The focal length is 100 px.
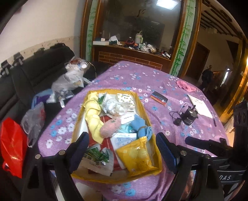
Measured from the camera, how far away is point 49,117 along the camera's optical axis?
60.6 cm

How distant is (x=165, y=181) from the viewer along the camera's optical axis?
0.531 feet

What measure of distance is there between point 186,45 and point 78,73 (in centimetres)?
160.9

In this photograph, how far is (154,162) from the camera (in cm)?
18.3

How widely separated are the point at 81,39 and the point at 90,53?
1.105ft

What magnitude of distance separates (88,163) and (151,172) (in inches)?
4.97

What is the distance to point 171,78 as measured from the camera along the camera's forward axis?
732 mm

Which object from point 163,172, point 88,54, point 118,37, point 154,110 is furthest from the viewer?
point 88,54

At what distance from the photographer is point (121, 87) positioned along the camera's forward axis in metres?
0.422

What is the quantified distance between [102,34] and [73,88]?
108.9 cm

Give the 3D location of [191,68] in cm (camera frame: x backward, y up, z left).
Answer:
(-329.7, 178.5, -320.0)

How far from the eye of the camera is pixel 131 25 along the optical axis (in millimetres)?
1080

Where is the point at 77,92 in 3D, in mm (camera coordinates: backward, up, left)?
(-895, 145, 465)

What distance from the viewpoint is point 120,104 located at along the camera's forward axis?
0.245m

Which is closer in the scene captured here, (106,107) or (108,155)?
(108,155)

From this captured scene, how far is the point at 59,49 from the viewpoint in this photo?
88.7cm

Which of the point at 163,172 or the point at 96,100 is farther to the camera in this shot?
the point at 96,100
